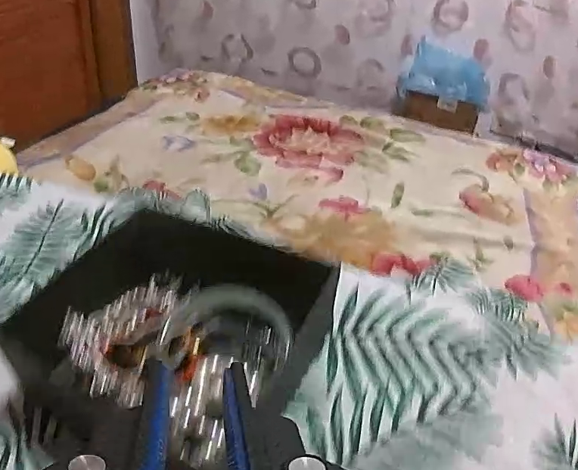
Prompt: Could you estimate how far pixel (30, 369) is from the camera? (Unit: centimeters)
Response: 17.8 cm.

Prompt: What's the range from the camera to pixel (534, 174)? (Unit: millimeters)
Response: 1120 mm.

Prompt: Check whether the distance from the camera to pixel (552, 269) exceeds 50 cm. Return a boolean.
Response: True

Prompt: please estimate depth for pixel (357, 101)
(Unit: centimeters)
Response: 204.8 cm.

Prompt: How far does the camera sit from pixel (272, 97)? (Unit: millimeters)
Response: 1381 mm.

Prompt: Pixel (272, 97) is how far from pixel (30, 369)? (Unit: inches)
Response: 51.1 in.

